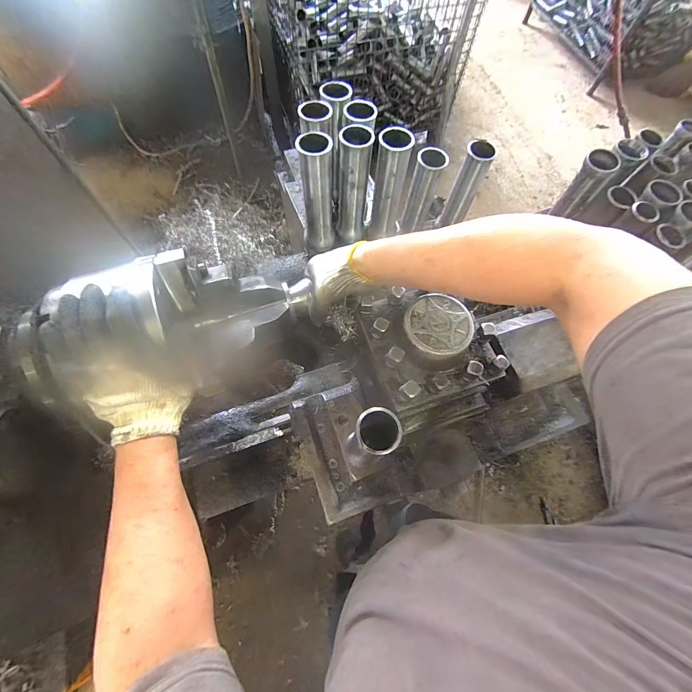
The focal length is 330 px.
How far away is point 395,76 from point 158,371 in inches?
77.41

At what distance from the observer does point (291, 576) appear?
1.20 meters

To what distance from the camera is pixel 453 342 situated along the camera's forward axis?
1.233ft

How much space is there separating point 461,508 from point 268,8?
2.41 m

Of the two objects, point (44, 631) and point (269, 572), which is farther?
point (269, 572)

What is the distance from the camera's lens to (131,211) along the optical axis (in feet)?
5.82

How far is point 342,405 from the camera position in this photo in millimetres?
559

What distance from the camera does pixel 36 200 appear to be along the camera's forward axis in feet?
1.74

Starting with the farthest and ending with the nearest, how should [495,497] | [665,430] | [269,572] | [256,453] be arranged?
[495,497] > [269,572] > [256,453] > [665,430]

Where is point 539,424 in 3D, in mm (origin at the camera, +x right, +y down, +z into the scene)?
(337, 137, 565)

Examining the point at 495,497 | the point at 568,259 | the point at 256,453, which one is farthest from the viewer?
the point at 495,497

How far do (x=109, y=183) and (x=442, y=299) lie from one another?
7.368 feet

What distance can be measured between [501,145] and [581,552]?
2.42 metres

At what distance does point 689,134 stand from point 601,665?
3.193 ft

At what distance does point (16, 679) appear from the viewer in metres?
0.35

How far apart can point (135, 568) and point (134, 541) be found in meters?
0.02

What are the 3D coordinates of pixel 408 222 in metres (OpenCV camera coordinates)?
(0.124, -0.245, 0.646)

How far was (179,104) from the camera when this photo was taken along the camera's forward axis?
190.0 cm

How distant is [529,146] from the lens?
201.6cm

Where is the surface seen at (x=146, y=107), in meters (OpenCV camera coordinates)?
(-1.139, -1.362, 1.855)

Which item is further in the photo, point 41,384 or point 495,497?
point 495,497

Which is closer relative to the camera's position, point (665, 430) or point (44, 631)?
point (665, 430)

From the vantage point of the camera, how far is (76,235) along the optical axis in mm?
610
